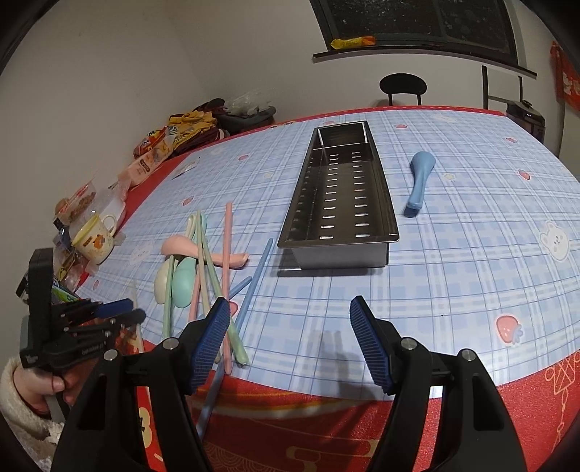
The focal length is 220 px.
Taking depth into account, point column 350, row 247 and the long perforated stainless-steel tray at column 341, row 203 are 0.103 meters apart.
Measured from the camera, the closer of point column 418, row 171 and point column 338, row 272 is point column 338, row 272.
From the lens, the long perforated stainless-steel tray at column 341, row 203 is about 0.259 meters away.
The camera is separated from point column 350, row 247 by 0.171 meters.
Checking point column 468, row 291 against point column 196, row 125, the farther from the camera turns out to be point column 196, row 125.
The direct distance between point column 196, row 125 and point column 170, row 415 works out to 1.156 meters.
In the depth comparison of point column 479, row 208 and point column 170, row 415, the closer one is point column 170, row 415.
